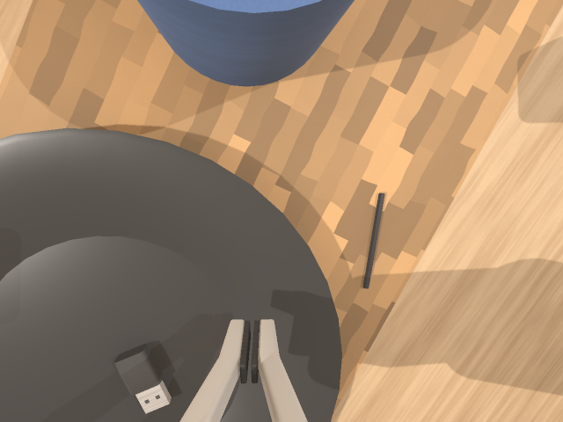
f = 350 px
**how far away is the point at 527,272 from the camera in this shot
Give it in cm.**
About 18.5 centimetres

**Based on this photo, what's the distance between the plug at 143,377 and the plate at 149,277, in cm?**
About 4.5 centimetres

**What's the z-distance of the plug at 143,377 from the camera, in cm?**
About 15.8 centimetres

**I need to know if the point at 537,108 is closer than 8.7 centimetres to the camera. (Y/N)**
N

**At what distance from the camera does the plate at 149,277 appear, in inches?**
About 6.2 inches

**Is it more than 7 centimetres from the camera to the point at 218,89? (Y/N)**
Y

